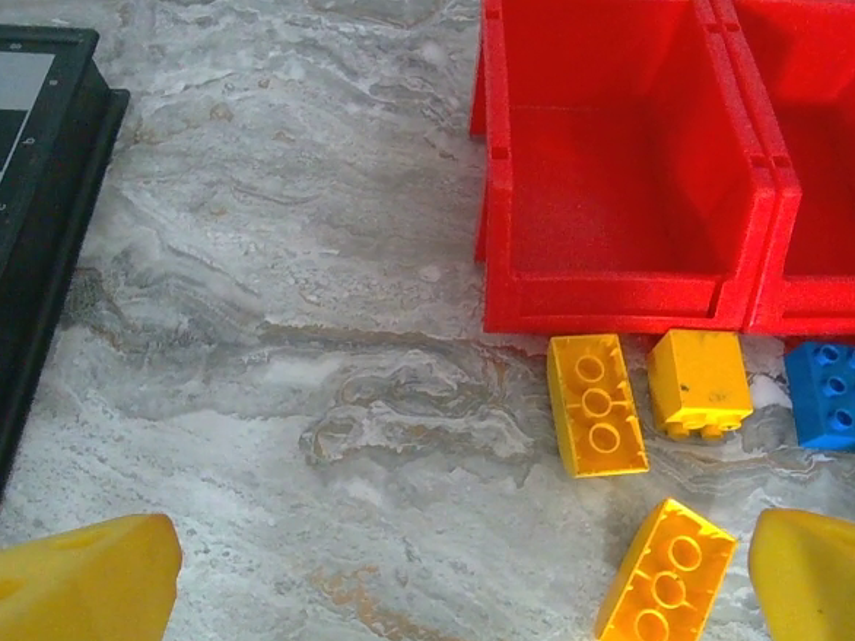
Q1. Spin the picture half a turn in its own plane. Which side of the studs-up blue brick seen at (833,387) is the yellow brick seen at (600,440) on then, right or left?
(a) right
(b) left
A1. (a) right

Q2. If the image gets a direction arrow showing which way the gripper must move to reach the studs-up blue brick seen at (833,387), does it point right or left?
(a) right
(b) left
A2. (a) right

